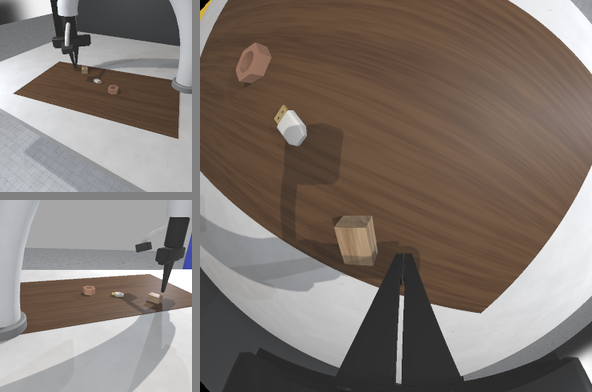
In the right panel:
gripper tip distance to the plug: 127 mm
